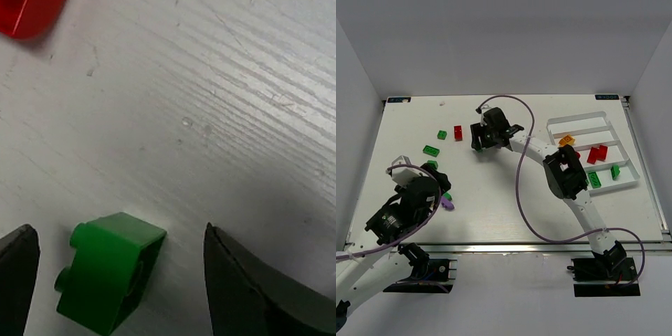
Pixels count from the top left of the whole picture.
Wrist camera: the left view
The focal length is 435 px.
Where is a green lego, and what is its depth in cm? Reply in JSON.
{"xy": [111, 276], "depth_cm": 13.0}
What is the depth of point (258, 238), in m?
0.147
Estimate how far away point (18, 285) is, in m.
0.124
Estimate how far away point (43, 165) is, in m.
0.170
